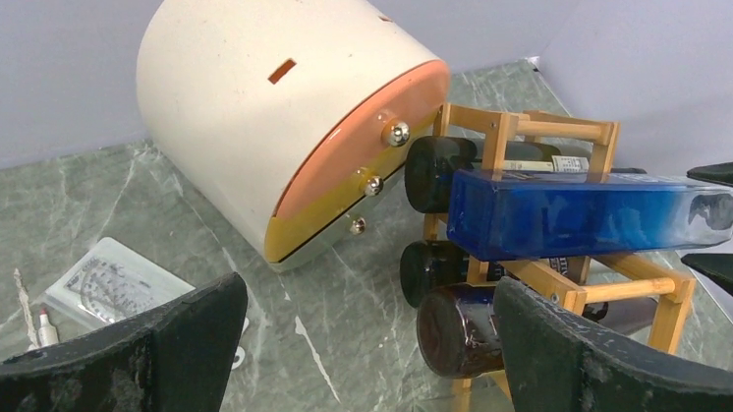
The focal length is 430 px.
Question: If a crop mistakenly cut the part of the rack at x=660, y=281 out of the photo, which half was removed, left or right?
Answer: Right

Question: Should an alarm that triggers when the blue bottle at x=524, y=215 is left of the gripper in the camera view stay silent?
Answer: Yes

